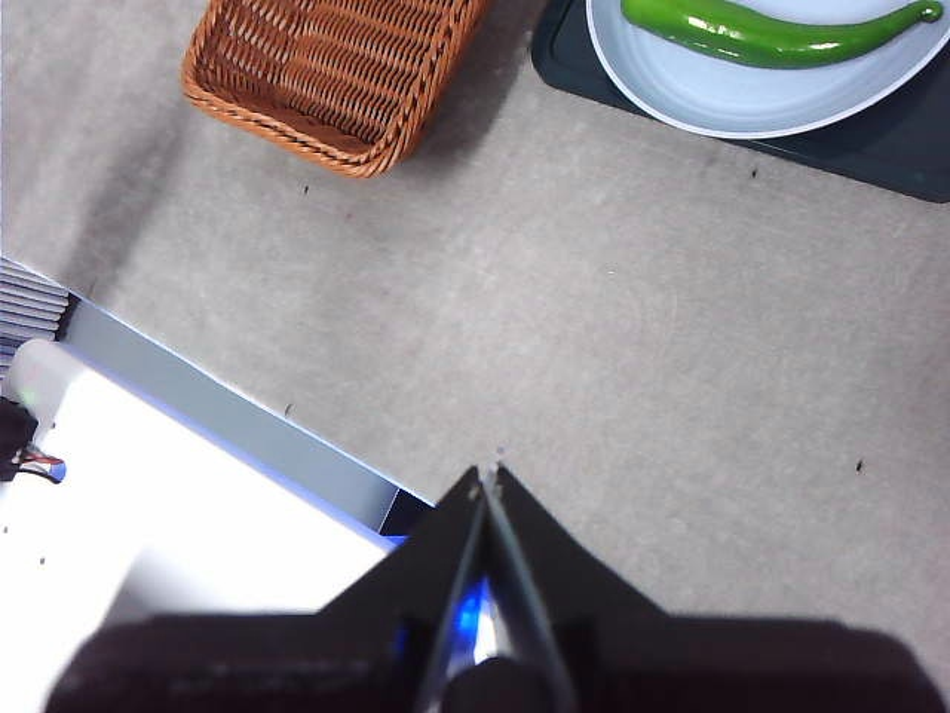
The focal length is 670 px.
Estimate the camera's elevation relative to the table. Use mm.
About 387 millimeters.
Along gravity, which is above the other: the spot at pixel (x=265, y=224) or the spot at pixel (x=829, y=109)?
The spot at pixel (x=829, y=109).
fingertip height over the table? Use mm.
About 269 millimeters.
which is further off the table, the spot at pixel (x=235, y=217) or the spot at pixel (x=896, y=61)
The spot at pixel (x=896, y=61).
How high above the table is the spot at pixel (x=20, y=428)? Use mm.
About 20 millimeters.
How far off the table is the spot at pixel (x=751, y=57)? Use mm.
About 19 millimeters.
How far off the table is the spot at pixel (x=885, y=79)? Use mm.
About 25 millimeters.
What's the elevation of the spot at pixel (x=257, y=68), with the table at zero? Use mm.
About 24 millimeters.
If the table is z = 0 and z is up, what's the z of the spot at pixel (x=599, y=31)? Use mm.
About 28 millimeters.
